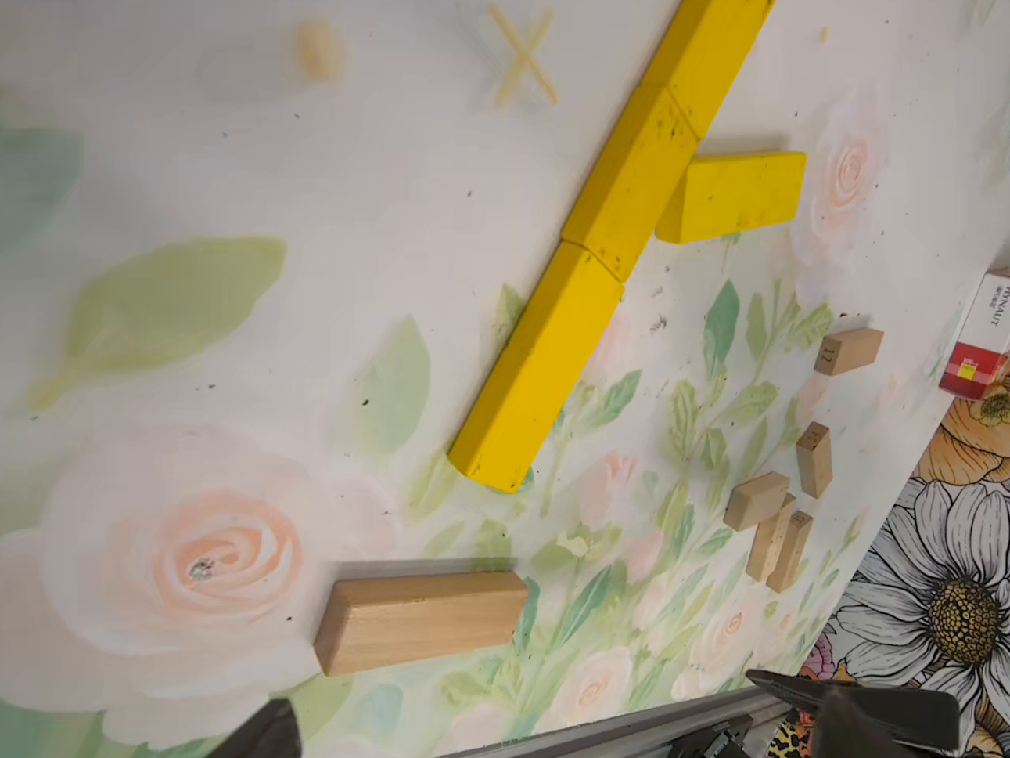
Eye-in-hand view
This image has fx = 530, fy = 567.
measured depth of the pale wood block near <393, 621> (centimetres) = 20.2
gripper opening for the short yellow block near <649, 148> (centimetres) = 3.1
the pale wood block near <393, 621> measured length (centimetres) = 8.9
